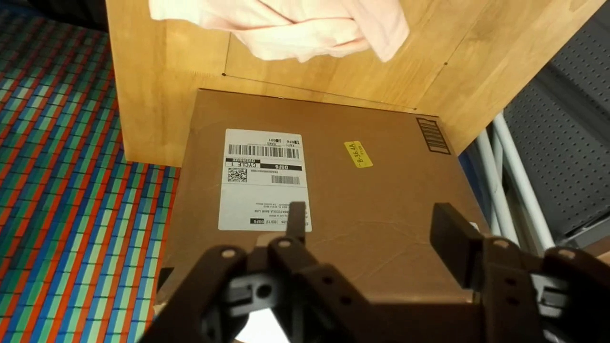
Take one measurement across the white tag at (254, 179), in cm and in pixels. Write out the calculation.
Actual span ≈ 10.2 cm
Endpoints: (222, 179), (306, 181)
Span in the image = √((306 − 222)² + (181 − 179)²) = 84 px
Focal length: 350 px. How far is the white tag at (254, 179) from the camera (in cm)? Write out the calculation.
Distance from the camera = focal length × actual span ÷ span in the image = 350 × 10.2 ÷ 84 = 42.5 cm
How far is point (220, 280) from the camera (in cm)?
10.1
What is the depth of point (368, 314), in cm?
8.1
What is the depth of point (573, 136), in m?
1.005
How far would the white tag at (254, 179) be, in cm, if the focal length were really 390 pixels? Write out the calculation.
Distance from the camera = focal length × actual span ÷ span in the image = 390 × 10.2 ÷ 84 = 47.4 cm
